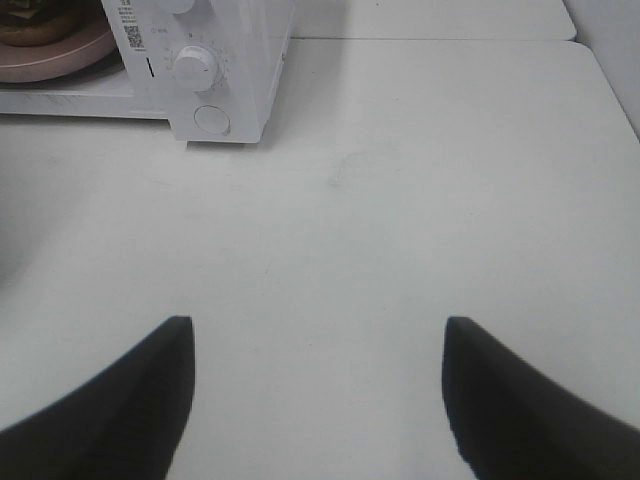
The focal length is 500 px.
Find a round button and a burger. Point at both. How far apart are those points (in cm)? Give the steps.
Round button: at (210, 117), depth: about 50.6 cm
Burger: at (30, 22), depth: about 56.9 cm
Offset in the image plane: about 24.7 cm
Depth offset = 56.9 - 50.6 = 6.3 cm
Straight-line distance = sqrt(offset in the image plane^2 + depth offset^2) = sqrt(24.7^2 + 6.3^2) = 25.5 cm
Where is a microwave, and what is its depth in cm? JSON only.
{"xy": [194, 64], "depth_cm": 44.4}
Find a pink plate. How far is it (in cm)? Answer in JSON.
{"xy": [23, 64], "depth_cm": 51.3}
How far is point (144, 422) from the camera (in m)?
0.087
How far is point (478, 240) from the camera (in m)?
0.446
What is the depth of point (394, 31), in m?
0.707
